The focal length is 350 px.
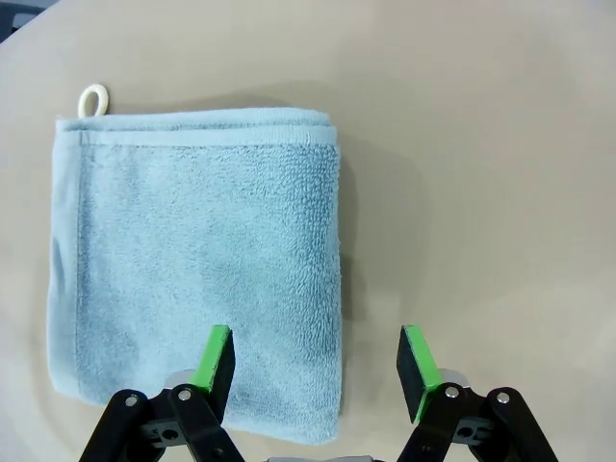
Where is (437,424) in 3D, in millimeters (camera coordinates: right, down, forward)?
(33, 48, 77)

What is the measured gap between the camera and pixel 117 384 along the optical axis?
6.85 inches

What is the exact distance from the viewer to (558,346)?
0.16 metres

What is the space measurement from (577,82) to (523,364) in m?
0.16

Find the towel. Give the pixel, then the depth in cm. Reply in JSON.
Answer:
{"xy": [193, 269], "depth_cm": 16.7}

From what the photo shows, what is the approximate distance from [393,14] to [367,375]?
0.19 m

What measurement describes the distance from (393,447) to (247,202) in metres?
0.18

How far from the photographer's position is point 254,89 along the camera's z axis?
0.16 m

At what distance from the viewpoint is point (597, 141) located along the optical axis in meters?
0.14

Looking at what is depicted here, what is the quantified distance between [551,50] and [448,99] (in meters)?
0.07

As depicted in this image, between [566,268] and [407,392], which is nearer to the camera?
[407,392]

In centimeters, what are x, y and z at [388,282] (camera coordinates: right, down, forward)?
(3.9, 2.2, 17.1)

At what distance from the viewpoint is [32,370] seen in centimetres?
24.4

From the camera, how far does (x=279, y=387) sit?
168 mm

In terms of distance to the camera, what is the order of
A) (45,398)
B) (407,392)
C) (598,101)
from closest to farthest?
1. (407,392)
2. (598,101)
3. (45,398)

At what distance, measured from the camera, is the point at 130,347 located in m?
0.18

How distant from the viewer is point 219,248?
0.525 feet

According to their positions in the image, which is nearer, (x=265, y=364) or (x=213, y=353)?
(x=213, y=353)
